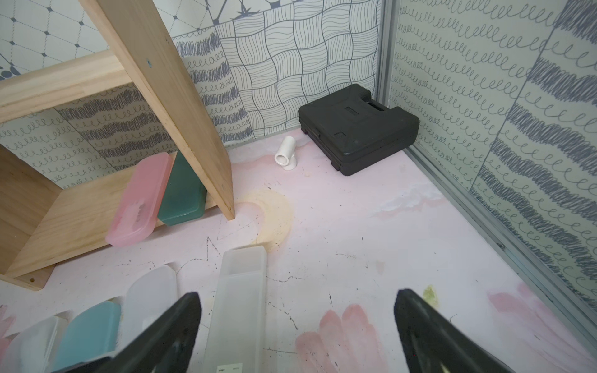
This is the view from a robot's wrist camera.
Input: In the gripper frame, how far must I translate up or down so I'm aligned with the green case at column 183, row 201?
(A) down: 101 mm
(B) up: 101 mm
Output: (A) down: 101 mm
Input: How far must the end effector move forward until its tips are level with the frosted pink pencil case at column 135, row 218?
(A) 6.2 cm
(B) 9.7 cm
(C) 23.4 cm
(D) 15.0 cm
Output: (C) 23.4 cm
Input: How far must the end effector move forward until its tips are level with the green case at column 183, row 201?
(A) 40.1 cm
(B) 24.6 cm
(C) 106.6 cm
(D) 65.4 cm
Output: (B) 24.6 cm
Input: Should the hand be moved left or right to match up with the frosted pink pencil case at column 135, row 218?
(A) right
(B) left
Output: (B) left
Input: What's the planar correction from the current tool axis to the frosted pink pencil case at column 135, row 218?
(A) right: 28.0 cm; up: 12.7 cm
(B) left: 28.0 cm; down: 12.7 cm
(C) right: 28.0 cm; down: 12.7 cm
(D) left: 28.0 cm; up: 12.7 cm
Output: (B) left: 28.0 cm; down: 12.7 cm
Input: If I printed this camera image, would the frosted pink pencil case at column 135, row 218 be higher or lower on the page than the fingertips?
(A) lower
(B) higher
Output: (B) higher
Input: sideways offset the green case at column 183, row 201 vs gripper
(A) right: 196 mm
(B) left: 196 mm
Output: (B) left: 196 mm
